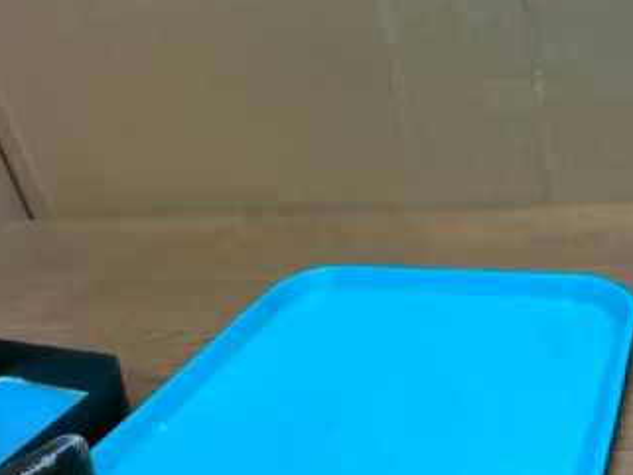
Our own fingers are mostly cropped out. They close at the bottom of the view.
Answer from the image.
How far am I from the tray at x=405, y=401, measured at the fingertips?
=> I estimate 31.0 centimeters.
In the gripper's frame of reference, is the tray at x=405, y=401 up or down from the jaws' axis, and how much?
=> You'd move 18.6 centimeters down.
